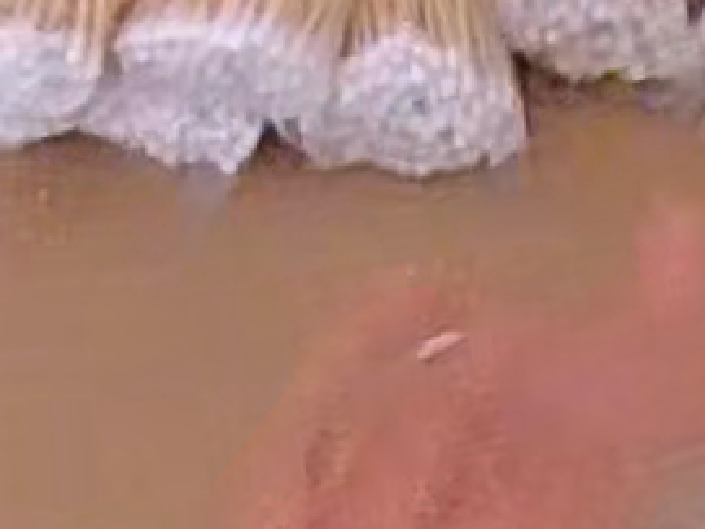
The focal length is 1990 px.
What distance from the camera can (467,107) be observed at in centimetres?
52.7

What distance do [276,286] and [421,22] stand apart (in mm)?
81

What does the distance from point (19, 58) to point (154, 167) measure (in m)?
0.066

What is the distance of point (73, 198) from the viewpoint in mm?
551

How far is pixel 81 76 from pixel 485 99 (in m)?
0.108

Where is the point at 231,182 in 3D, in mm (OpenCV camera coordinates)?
(-33, -22, 543)

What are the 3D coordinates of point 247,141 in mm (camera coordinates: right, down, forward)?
(-28, -33, 535)

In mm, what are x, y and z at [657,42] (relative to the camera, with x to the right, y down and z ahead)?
(83, -60, 541)

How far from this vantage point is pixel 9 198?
0.555m

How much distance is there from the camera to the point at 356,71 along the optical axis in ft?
1.702

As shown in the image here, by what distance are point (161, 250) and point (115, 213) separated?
0.017 m

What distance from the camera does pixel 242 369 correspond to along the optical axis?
1.764 feet

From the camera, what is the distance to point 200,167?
21.41 inches

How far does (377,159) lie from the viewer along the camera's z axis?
53.6 centimetres

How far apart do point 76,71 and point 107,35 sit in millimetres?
17

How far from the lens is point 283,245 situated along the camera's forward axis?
1.773 ft

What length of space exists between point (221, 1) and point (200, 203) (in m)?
0.064

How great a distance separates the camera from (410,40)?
1.714 ft
